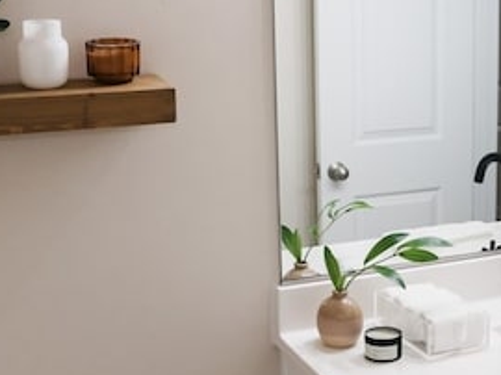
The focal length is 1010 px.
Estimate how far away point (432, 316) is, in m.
1.848
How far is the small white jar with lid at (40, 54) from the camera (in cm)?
161.6
